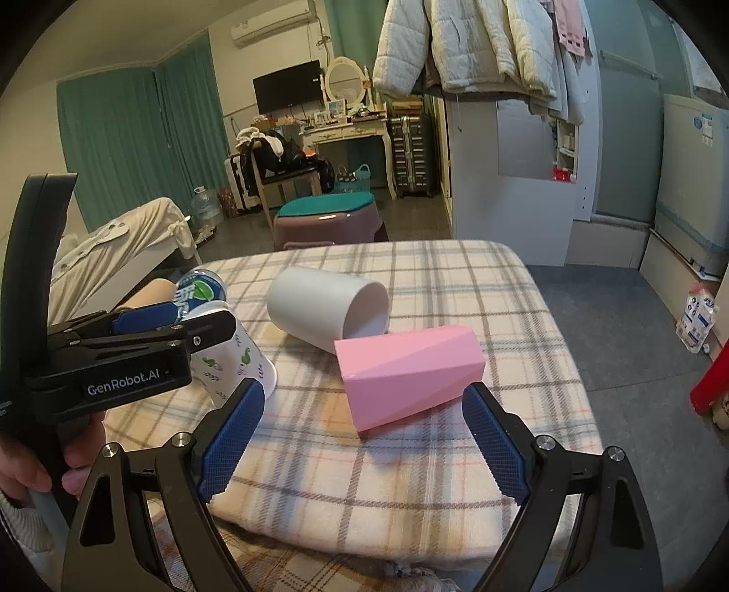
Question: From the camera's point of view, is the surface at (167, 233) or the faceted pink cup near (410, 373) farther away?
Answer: the surface at (167, 233)

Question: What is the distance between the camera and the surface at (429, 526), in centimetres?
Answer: 12.7 cm

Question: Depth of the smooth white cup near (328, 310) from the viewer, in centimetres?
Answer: 21.4 cm

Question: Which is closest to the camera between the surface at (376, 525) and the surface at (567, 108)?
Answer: the surface at (376, 525)

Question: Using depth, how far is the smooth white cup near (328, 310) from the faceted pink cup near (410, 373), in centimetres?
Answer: 8.3 cm

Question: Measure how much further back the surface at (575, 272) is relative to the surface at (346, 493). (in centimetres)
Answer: 97.7 cm

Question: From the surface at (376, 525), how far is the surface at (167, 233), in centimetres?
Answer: 181.7 cm

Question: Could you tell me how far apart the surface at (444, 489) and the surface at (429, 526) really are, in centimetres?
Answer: 2.7 cm

